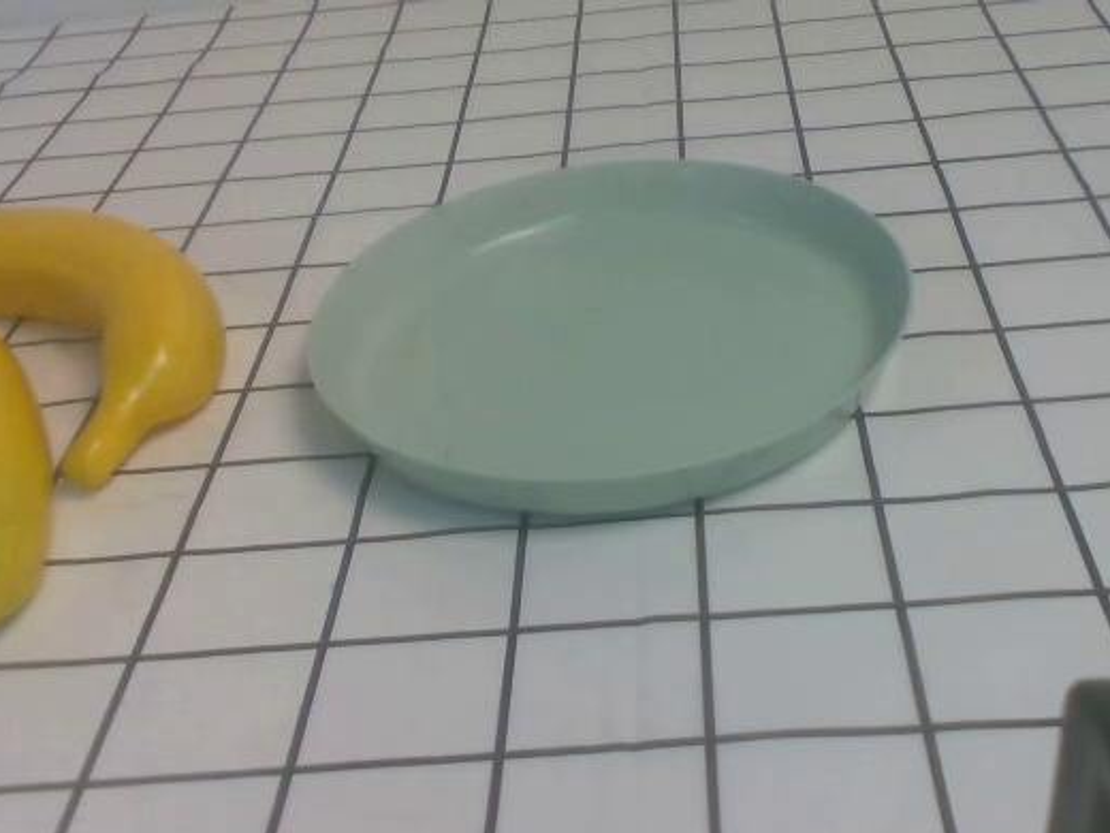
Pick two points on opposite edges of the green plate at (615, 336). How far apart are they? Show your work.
Real size: about 18.0 cm
Opposite edges: (310, 338), (895, 338)
Size in pixels = 895 - 310 = 585 px
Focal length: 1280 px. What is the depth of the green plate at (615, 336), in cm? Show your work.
Distance = focal length * real size / size in pixels = 1280 * 18.0 / 585 = 39.4 cm
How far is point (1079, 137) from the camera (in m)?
0.525
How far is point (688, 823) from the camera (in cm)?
27.0
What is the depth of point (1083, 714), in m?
0.109
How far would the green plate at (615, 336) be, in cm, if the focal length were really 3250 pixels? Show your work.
Distance = focal length * real size / size in pixels = 3250 * 18.0 / 585 = 100.0 cm
